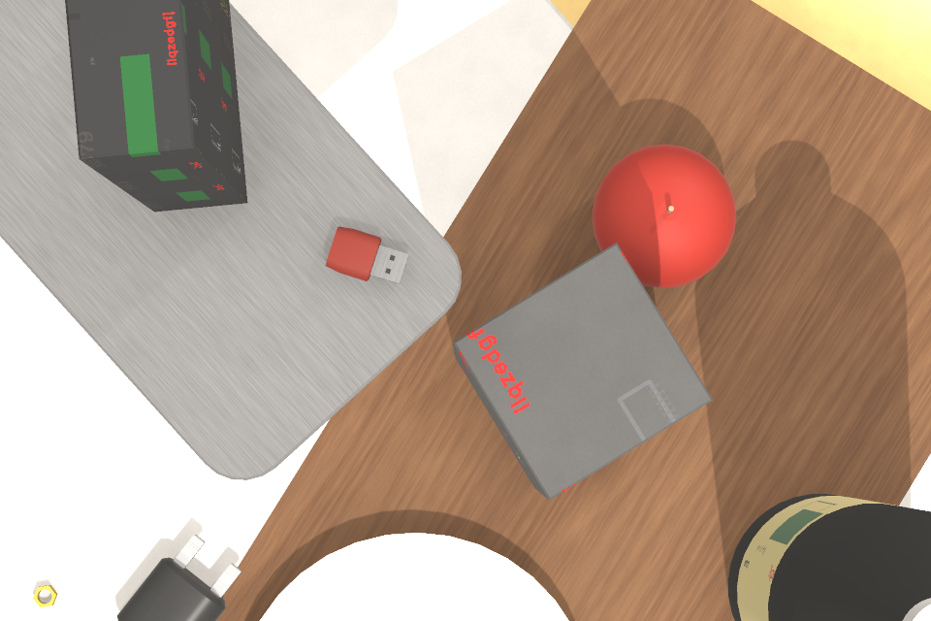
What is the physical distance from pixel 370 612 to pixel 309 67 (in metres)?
0.261

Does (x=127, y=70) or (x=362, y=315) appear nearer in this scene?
(x=127, y=70)

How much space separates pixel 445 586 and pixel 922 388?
0.246m

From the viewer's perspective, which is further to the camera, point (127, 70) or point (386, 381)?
point (386, 381)

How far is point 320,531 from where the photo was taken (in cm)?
116.5

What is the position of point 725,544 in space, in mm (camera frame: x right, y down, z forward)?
(124, 111, 1165)

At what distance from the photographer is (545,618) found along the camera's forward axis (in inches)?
45.14

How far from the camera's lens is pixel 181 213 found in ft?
3.121

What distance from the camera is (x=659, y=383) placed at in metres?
0.958

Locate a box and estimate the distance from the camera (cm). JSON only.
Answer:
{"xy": [580, 373], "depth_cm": 95.8}

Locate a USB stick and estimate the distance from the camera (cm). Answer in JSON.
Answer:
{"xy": [365, 256], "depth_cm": 94.1}

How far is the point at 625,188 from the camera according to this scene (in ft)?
3.668

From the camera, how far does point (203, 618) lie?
1142 millimetres

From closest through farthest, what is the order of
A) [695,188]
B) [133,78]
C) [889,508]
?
[133,78]
[889,508]
[695,188]

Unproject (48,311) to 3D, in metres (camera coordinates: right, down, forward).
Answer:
(-0.199, 0.001, 1.171)

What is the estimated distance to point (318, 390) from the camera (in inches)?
37.31

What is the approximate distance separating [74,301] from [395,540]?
255 mm

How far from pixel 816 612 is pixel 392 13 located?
400 mm

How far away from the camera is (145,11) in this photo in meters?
0.767
